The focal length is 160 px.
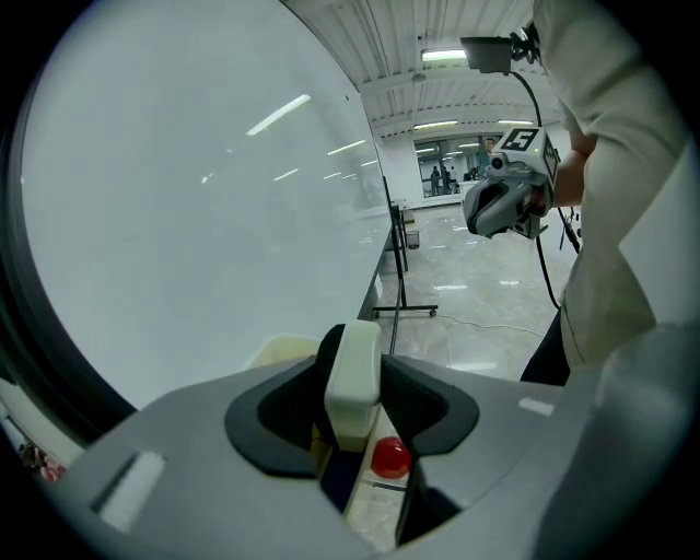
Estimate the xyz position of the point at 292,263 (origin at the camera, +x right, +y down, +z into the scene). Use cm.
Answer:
(-6.4, -1.6, 18.3)

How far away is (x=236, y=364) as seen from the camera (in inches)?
4.15

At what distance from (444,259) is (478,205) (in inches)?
86.13

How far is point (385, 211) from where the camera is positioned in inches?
33.50

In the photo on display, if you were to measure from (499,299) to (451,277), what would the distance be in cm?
57.8

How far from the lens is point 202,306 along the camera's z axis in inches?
3.56

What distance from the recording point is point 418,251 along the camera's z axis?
2.44 meters

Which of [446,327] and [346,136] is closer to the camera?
[346,136]

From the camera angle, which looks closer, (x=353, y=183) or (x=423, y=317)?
(x=353, y=183)

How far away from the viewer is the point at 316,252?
23.1 centimetres

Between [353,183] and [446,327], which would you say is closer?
[353,183]

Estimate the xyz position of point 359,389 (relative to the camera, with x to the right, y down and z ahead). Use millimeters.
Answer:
(5, 55, 71)

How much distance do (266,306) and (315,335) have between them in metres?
0.09

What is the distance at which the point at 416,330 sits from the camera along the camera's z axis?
4.072 ft

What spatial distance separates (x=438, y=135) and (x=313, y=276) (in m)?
4.78

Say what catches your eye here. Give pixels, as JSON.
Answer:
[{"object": "red marker cap", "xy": [389, 456]}, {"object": "cream tray", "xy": [277, 352]}]

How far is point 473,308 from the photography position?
1.25m

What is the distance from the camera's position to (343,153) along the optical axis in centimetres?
37.1
